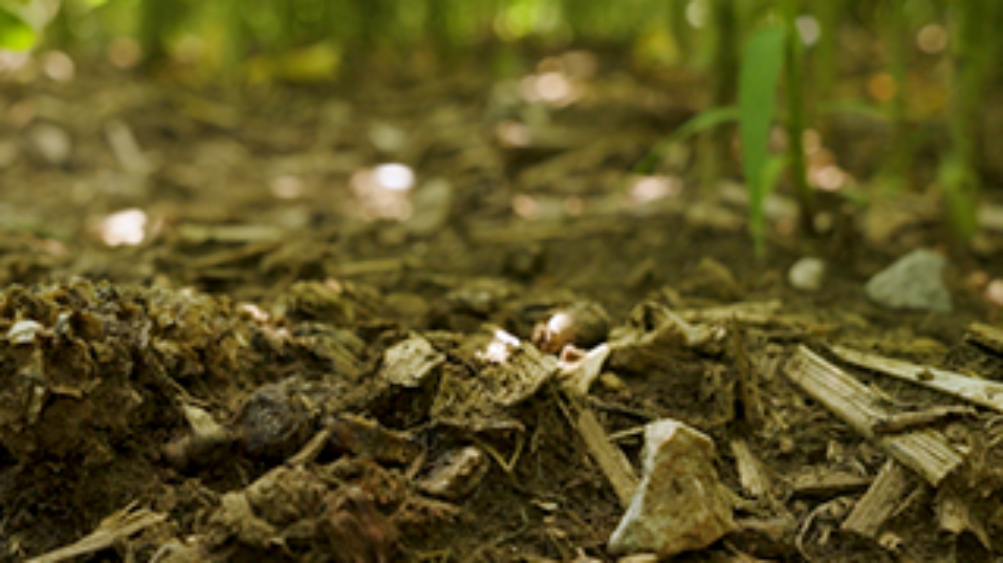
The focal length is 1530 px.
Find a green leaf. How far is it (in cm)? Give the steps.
Location: (759, 117)
Edges: (759, 250), (762, 20)
Span in pixels = √((762 - 759)² + (250 - 20)²) = 230 px
Actual span ≈ 5.6 cm
Depth = focal length · actual span / span in pixels = 1530 · 5.6 / 230 = 37.3 cm
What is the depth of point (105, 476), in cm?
31.4
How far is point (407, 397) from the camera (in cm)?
32.8
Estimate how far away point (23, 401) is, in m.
0.309
